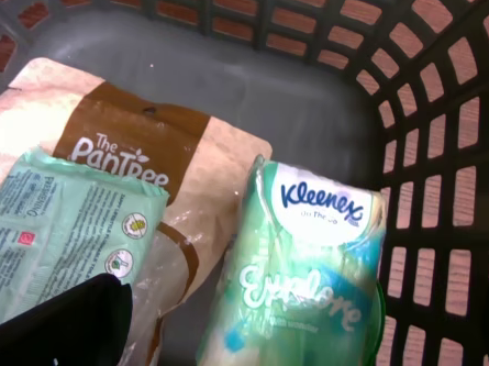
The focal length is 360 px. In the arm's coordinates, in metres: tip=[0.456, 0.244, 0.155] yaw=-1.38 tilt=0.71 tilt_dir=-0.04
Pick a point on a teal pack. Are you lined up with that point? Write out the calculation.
Teal pack: at (290, 317)
Spot straight below the gripper: (280, 287)
Error right in the picture ≈ 0.003 m
Error up in the picture ≈ -0.009 m
Picture right, in the arm's axes = (cos(yaw), sin(yaw)) = (cos(-1.38), sin(-1.38)) = (0.190, -0.982)
Picture up, in the arm's axes = (-sin(yaw), cos(yaw)) = (0.982, 0.190)
Move = error right * picture right + error up * picture up = 0.003 * (0.190, -0.982) + (-0.009) * (0.982, 0.190) = (-0.008, -0.005) m
Target = tip + move = (0.456, 0.244) + (-0.008, -0.005) = (0.448, 0.239) m
Length of the move = sqrt((-0.008)^2 + (-0.005)^2) = 0.009 m
Lined up (within 0.02 m)? 0.009 < 0.02, so yes
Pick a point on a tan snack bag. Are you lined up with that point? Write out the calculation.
Tan snack bag: at (60, 112)
Spot straight below the gripper: (280, 287)
Error right in the picture ≈ -0.111 m
Error up in the picture ≈ 0.086 m
Picture right, in the arm's axes = (cos(yaw), sin(yaw)) = (cos(-1.38), sin(-1.38)) = (0.190, -0.982)
Picture up, in the arm's axes = (-sin(yaw), cos(yaw)) = (0.982, 0.190)
Move = error right * picture right + error up * picture up = -0.111 * (0.190, -0.982) + 0.086 * (0.982, 0.190) = (0.063, 0.125) m
Target = tip + move = (0.456, 0.244) + (0.063, 0.125) = (0.519, 0.369) m
Length of the move = sqrt(0.063^2 + 0.125^2) = 0.140 m
Lined up (within 0.02 m)? 0.140 >= 0.02, so no
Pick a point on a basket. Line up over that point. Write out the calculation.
Basket: at (406, 75)
Spot straight below the gripper: (280, 287)
Error right in the picture ≈ 0.080 m
Error up in the picture ≈ 0.111 m
Picture right, in the arm's axes = (cos(yaw), sin(yaw)) = (cos(-1.38), sin(-1.38)) = (0.190, -0.982)
Picture up, in the arm's axes = (-sin(yaw), cos(yaw)) = (0.982, 0.190)
Move = error right * picture right + error up * picture up = 0.080 * (0.190, -0.982) + 0.111 * (0.982, 0.190) = (0.124, -0.057) m
Target = tip + move = (0.456, 0.244) + (0.124, -0.057) = (0.580, 0.187) m
Length of the move = sqrt(0.124^2 + (-0.057)^2) = 0.136 m
Lined up before moving (within 0.02 m)? 0.136 >= 0.02, so no
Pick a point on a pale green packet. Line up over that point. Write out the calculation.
Pale green packet: at (70, 221)
Spot straight below the gripper: (280, 287)
Error right in the picture ≈ -0.091 m
Error up in the picture ≈ 0.025 m
Picture right, in the arm's axes = (cos(yaw), sin(yaw)) = (cos(-1.38), sin(-1.38)) = (0.190, -0.982)
Picture up, in the arm's axes = (-sin(yaw), cos(yaw)) = (0.982, 0.190)
Move = error right * picture right + error up * picture up = -0.091 * (0.190, -0.982) + 0.025 * (0.982, 0.190) = (0.007, 0.094) m
Target = tip + move = (0.456, 0.244) + (0.007, 0.094) = (0.463, 0.338) m
Length of the move = sqrt(0.007^2 + 0.094^2) = 0.094 m
Lined up before moving (within 0.02 m)? 0.094 >= 0.02, so no
